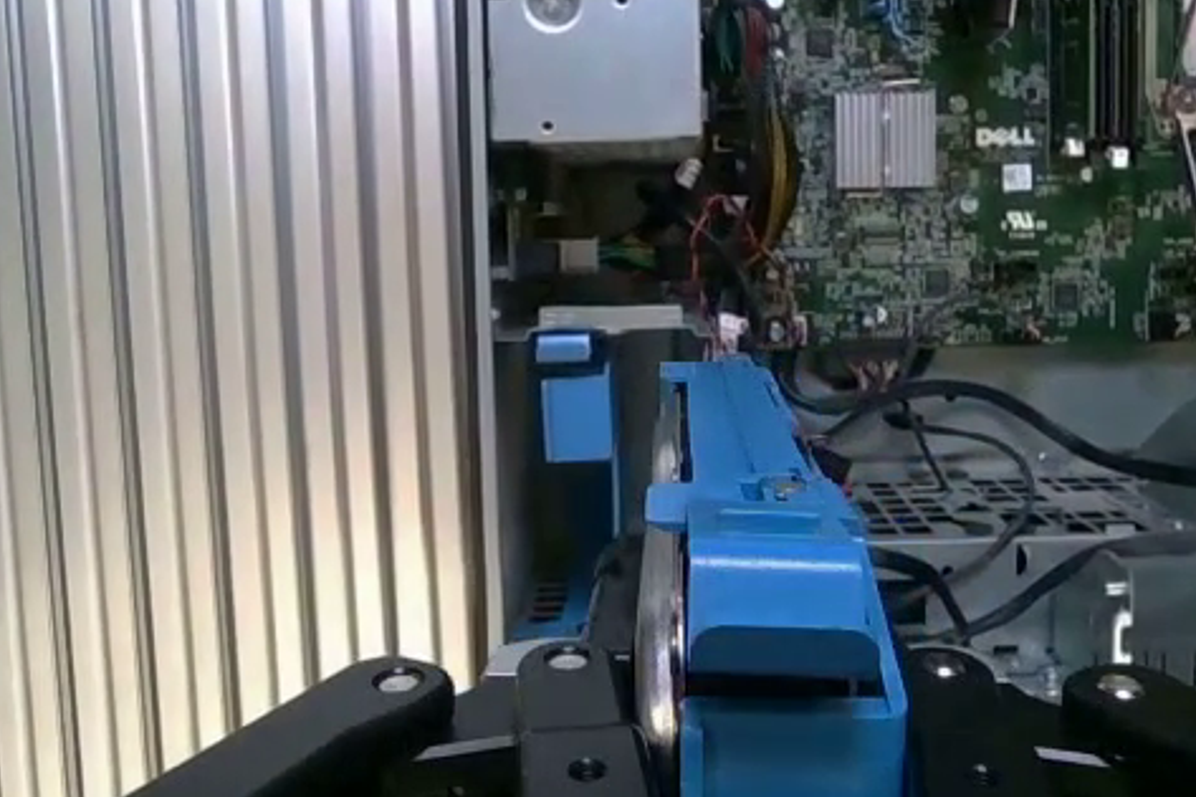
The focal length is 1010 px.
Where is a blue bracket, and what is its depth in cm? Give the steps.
Pixel: (792, 737)
Edges: (686, 619), (877, 600)
Size in the image = sqrt((877 - 686)^2 + (619 - 600)^2) = 192 px
True size ≈ 2.0 cm
Depth = focal length * true size / size in the image = 1010 * 2.0 / 192 = 10.5 cm
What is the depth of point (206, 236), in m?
0.485
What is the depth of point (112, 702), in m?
0.495
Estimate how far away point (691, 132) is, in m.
0.304
